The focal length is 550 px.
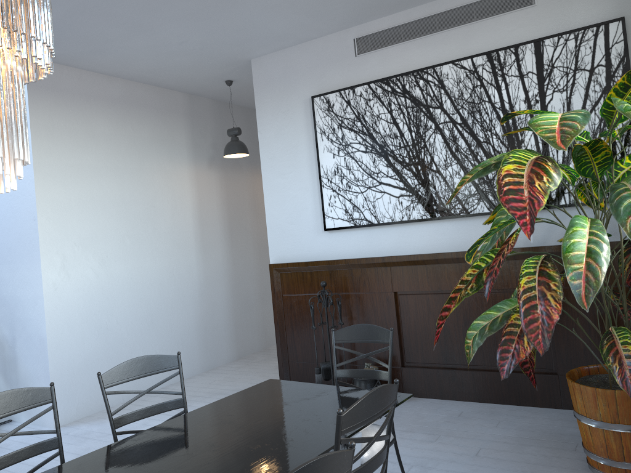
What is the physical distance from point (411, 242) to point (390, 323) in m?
0.74

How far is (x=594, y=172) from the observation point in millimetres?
2829

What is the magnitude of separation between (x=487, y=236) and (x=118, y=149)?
4046 mm

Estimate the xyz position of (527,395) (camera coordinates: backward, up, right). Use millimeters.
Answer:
(-4186, -1389, 1623)

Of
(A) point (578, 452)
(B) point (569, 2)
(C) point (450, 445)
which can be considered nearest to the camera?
(A) point (578, 452)

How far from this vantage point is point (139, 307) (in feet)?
18.6

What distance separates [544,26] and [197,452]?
3.76 m

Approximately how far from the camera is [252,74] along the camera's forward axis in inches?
219

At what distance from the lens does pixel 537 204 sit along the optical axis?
93.5 inches

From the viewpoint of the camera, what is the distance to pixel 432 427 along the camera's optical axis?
13.0ft

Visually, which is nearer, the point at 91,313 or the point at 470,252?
the point at 470,252

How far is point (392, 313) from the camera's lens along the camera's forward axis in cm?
476

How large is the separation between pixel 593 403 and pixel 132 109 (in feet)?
16.4

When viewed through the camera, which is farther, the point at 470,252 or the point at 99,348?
the point at 99,348

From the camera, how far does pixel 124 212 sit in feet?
18.5

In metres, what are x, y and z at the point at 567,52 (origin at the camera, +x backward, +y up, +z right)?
(-3.99, 1.19, 1.84)

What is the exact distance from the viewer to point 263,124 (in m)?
5.51

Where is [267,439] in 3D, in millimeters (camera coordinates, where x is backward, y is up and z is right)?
(-2126, -876, -186)

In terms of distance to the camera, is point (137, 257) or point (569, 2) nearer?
point (569, 2)

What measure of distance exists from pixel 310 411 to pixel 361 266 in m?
2.55

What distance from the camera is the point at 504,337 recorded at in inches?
116

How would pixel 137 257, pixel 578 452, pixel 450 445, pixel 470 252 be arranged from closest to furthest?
pixel 470 252 < pixel 578 452 < pixel 450 445 < pixel 137 257

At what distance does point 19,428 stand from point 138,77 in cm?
429
